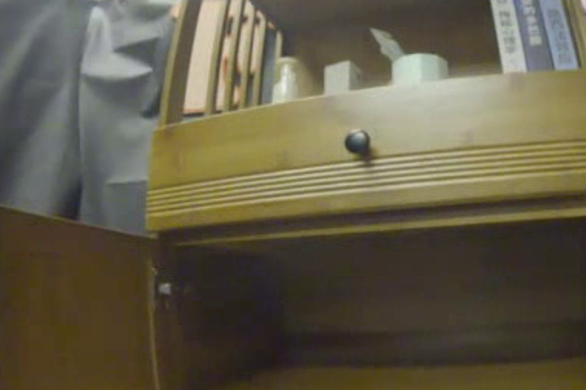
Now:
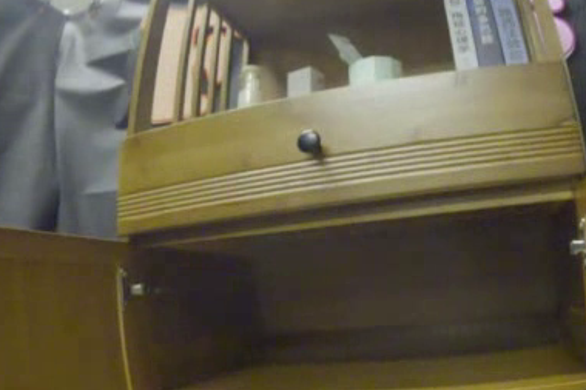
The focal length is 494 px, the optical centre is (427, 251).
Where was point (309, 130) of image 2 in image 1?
[356, 129]
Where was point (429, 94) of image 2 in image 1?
[480, 97]
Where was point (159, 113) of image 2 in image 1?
[191, 104]
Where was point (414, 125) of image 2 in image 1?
[464, 129]
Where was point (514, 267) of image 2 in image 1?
[550, 276]
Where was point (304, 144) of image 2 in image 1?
[352, 144]
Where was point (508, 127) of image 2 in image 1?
[563, 135]
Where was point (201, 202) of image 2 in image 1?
[237, 200]
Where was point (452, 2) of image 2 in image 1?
[499, 0]
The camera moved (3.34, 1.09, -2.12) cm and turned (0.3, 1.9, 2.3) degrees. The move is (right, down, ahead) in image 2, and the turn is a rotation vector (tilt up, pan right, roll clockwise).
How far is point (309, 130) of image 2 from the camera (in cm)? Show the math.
In image 1: (356, 129)
Lens distortion: too large to triangulate
Depth ≈ 51.6 cm
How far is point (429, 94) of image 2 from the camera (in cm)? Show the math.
In image 1: (480, 97)
Lens distortion: too large to triangulate
Depth ≈ 50.2 cm
